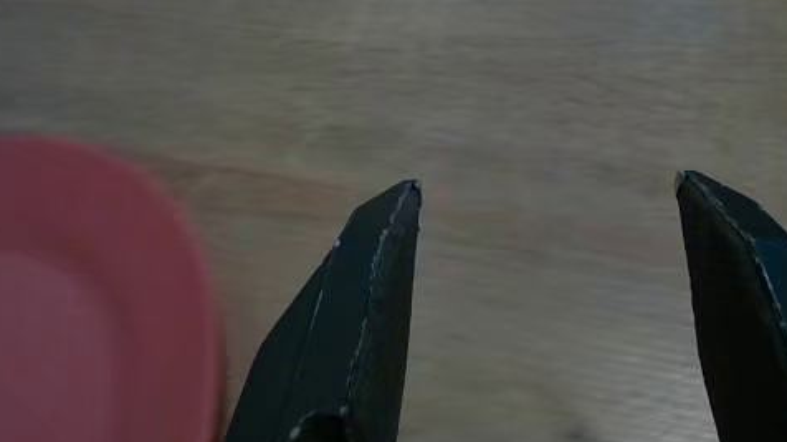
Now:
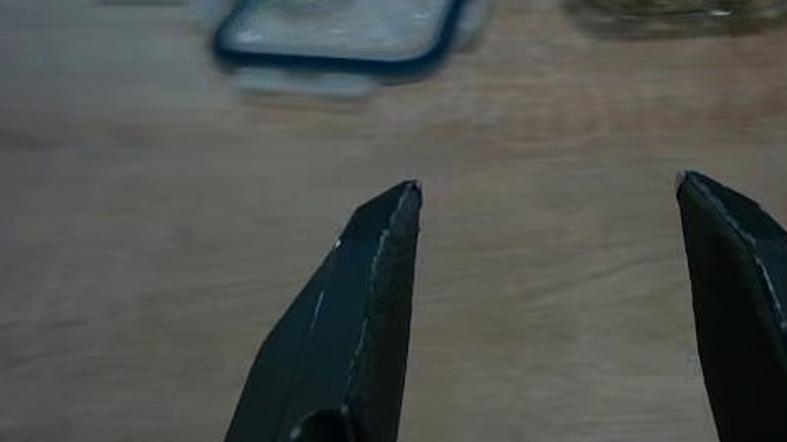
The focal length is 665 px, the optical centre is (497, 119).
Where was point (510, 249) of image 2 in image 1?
out of view
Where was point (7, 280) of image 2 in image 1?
[325, 8]
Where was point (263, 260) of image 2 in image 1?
[556, 22]
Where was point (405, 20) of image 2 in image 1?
out of view
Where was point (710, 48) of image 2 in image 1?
out of view
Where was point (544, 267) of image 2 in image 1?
out of view
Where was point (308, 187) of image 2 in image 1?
out of view
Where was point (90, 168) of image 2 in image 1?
out of view
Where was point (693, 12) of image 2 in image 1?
out of view
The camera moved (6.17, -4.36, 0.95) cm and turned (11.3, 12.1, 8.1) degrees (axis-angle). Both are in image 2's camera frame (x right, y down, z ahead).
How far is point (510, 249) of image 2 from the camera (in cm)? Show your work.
In image 1: out of view, so can't triangulate
Depth ≈ 28.4 cm
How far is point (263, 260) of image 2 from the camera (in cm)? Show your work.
In image 1: (556, 22)
Lens distortion: small
With the camera's turn undone = (556, 22) rotated by (-11.3, -12.1, -8.1) degrees = (410, 156)
Parallax in x = 410 − 263 = 147 px
Pixels from centre = 410 − 497 = -87 px
Depth = (focal length × move right − pixels from centre × move ahead) ÷ parallax = (665 × 6.17 − (-87) × 0.95) ÷ 147 = (4103.05 − (-82.65)) ÷ 147 = 4185.7 ÷ 147 = 28.5 cm
